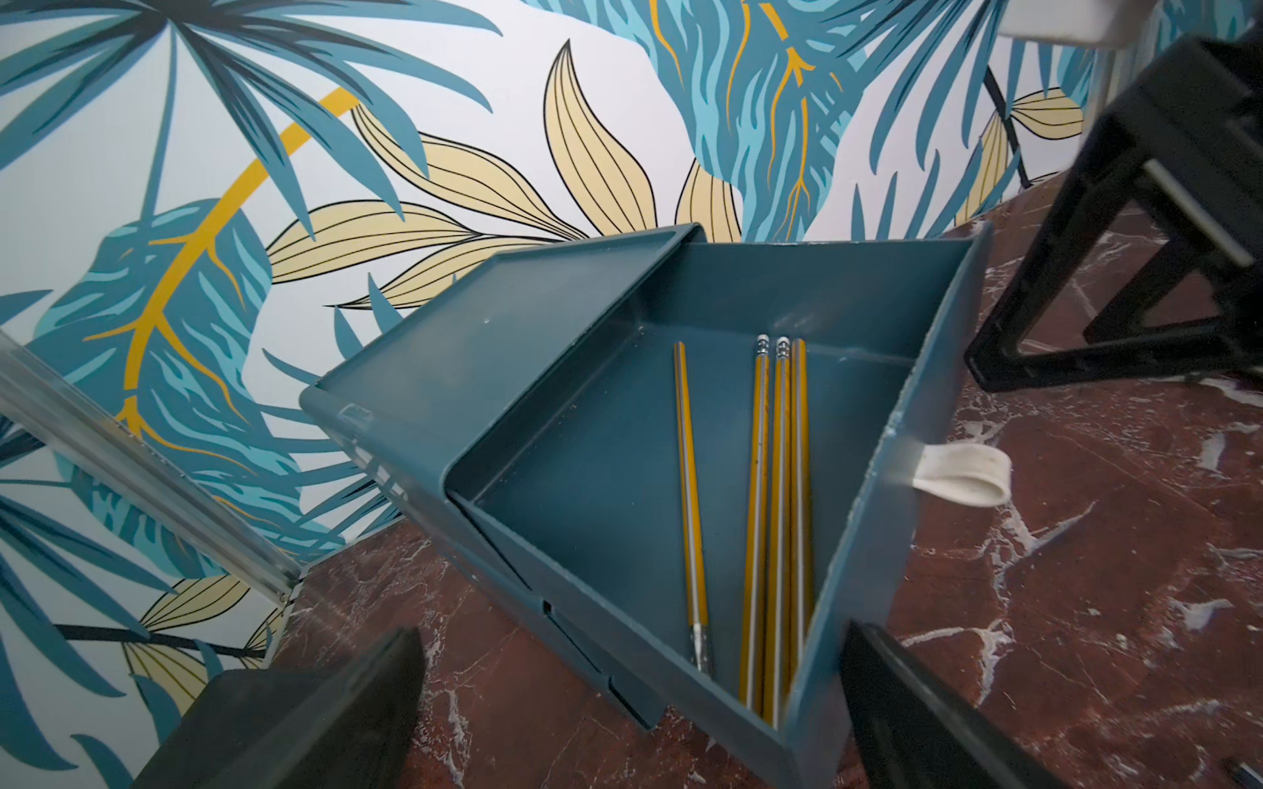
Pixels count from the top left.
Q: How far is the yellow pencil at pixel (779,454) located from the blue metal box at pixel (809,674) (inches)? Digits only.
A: 4.9
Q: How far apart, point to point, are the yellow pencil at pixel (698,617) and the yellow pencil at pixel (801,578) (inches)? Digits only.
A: 1.5
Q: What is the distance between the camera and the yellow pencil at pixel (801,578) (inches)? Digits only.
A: 6.2
